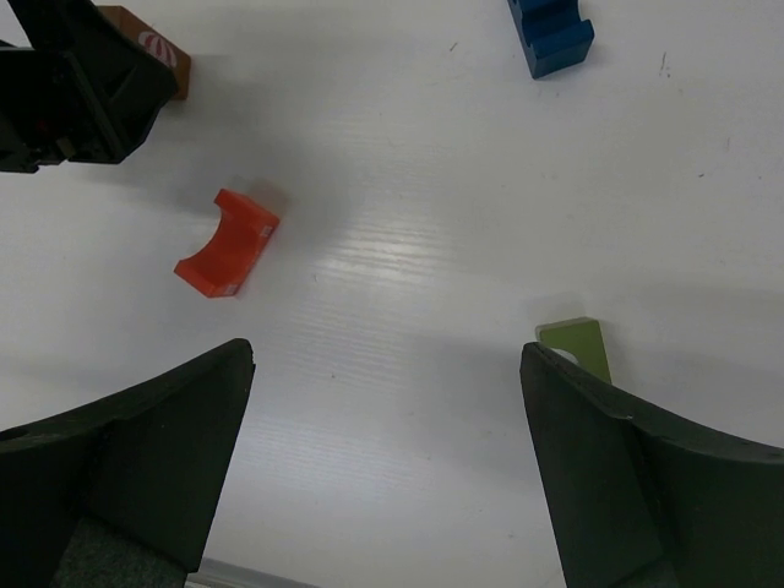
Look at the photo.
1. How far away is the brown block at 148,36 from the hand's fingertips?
25.3 cm.
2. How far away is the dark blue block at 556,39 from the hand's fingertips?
19.7 cm.
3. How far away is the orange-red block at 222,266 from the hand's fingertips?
18.4 cm.
